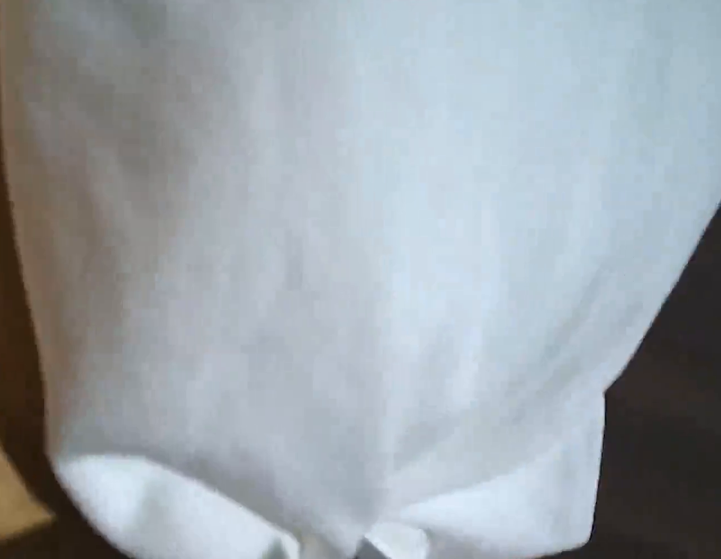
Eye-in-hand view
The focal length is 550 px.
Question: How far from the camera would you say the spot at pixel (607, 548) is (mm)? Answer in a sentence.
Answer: The spot at pixel (607, 548) lies at roughly 859 millimetres from the camera.

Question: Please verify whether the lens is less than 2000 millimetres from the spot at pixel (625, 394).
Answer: Yes

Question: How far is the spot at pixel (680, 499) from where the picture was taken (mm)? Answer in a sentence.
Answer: The spot at pixel (680, 499) appears at a camera distance of 814 millimetres.

